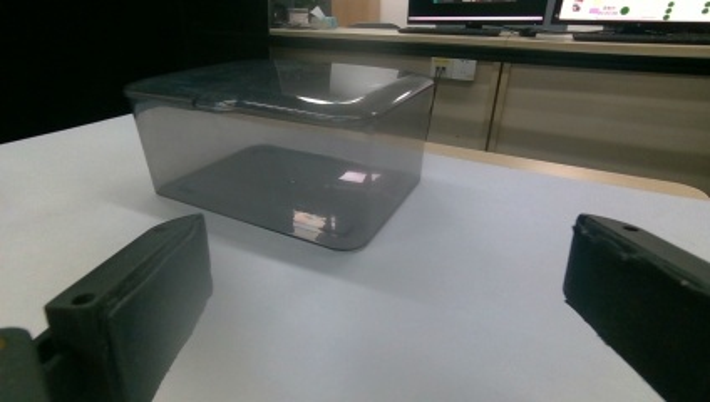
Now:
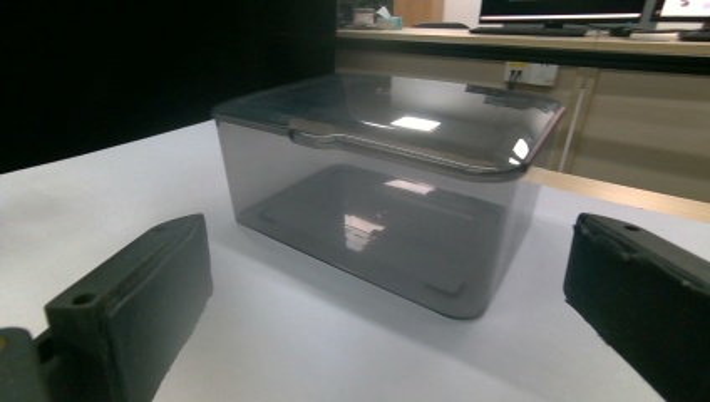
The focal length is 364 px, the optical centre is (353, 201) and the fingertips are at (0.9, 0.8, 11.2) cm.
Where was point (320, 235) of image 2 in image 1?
[235, 199]
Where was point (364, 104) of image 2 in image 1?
[262, 78]
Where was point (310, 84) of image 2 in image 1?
[221, 67]
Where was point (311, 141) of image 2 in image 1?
[210, 106]
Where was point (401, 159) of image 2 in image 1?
[285, 116]
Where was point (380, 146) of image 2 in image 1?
[269, 108]
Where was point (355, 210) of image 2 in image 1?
[270, 179]
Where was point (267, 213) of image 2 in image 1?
[187, 186]
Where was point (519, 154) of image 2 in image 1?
[379, 109]
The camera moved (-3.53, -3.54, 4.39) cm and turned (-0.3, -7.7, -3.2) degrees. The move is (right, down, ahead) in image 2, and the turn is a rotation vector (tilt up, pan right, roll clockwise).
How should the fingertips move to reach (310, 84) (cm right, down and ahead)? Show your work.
Same point in image 1: (221, 67)
Lens distortion: small
Without the rotation = (221, 67) rotated by (0.3, 7.7, 3.2) degrees = (281, 64)
Parallax in x = 281 − 310 = -29 px
Pixels from centre = 281 − 353 = -72 px
Depth = (focal length × move right − pixels from centre × move ahead) ÷ parallax = (364 × (-3.53) − (-72) × 4.39) ÷ (-29) = (-1284.92 − (-316.08)) ÷ (-29) = -968.84 ÷ (-29) = 33.4 cm
Right of the camera = (x − centre x) × depth ÷ focal length = (310 − 353) × 33.4 ÷ 364 = -3.9 cm
Down from the camera = (y − centre y) × depth ÷ focal length = (84 − 201) × 33.4 ÷ 364 = -10.7 cm
Offset = (right, down, depth) − fingertips = (-3.9, -10.7, 33.4) − (0.9, 0.8, 11.2) = (-4.8, -11.5, 22.2) cm
Is that point where the fingertips would close? no
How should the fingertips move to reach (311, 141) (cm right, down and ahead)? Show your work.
Same point in image 1: (210, 106)
Lens distortion: small
Without the rotation = (210, 106) rotated by (0.3, 7.7, 3.2) degrees = (269, 102)
Parallax in x = 269 − 311 = -42 px
Pixels from centre = 269 − 353 = -84 px
Depth = (focal length × move right − pixels from centre × move ahead) ÷ parallax = (364 × (-3.53) − (-84) × 4.39) ÷ (-42) = (-1284.92 − (-368.76)) ÷ (-42) = -916.16 ÷ (-42) = 21.8 cm
Right of the camera = (x − centre x) × depth ÷ focal length = (311 − 353) × 21.8 ÷ 364 = -2.5 cm
Down from the camera = (y − centre y) × depth ÷ focal length = (141 − 201) × 21.8 ÷ 364 = -3.6 cm
Offset = (right, down, depth) − fingertips = (-2.5, -3.6, 21.8) − (0.9, 0.8, 11.2) = (-3.4, -4.4, 10.6) cm
Is that point where the fingertips would close? no
